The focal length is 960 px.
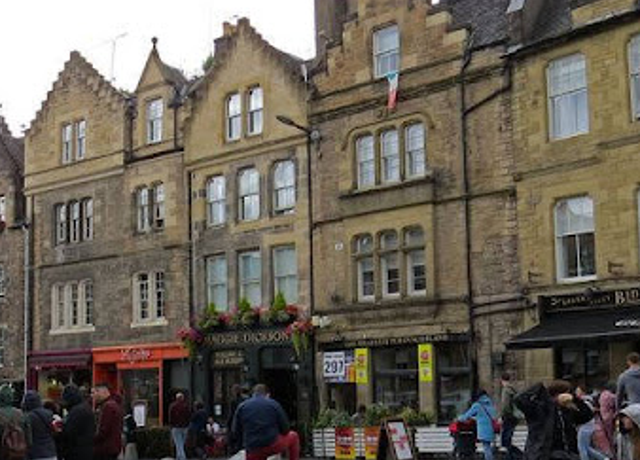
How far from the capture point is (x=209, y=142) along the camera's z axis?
32.2m

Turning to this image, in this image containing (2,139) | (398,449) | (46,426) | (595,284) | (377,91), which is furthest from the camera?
(2,139)

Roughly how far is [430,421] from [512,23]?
10.4 m

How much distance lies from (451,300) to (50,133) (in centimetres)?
1938

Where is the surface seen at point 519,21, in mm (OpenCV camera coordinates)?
(5074, -5328, 25673)

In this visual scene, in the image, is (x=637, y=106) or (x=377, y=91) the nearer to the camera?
(x=637, y=106)

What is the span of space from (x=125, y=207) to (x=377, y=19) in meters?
11.7

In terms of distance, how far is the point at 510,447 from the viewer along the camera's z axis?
59.4ft

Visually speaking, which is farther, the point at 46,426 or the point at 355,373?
the point at 355,373

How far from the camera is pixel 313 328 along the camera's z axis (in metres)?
27.9

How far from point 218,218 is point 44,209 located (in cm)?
947

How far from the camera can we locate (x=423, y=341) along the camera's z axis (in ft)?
85.6

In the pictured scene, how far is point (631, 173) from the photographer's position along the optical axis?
23.4m

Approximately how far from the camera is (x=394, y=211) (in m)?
27.2

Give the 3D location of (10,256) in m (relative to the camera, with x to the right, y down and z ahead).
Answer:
(-12.77, 1.07, 38.63)

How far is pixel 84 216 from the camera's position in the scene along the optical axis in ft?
118

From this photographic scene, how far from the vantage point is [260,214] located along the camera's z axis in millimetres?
30488

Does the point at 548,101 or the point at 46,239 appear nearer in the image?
the point at 548,101

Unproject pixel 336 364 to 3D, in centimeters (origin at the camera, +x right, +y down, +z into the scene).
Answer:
(45, 379, 2714)

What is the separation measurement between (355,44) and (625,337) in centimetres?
1214

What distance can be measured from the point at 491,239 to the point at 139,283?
44.7 ft

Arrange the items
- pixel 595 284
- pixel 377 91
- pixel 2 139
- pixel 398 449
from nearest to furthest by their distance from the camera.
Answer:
pixel 398 449 → pixel 595 284 → pixel 377 91 → pixel 2 139

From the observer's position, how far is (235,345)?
29924 mm
